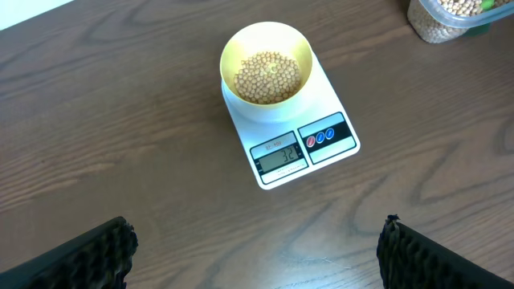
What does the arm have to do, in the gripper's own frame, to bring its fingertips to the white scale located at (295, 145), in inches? 2.0 in right, 3.5 in down, 10.0 in forward.
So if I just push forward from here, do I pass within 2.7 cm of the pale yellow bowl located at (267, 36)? Nope.
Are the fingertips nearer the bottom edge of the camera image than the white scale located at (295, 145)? Yep.
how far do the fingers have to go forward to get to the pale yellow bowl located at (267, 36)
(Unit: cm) Around 31.5 cm.
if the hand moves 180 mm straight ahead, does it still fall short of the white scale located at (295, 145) Yep.
